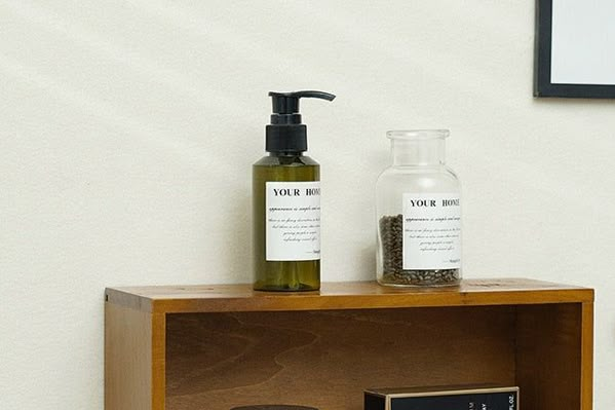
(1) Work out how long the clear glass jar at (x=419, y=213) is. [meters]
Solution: 0.13 meters
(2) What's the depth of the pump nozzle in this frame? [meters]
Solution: 1.70 meters
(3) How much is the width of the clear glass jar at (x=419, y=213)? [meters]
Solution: 0.07 meters
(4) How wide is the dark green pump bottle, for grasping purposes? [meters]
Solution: 0.05 meters
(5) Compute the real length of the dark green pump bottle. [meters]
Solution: 0.16 meters
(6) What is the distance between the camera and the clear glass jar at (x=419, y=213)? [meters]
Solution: 1.73 meters
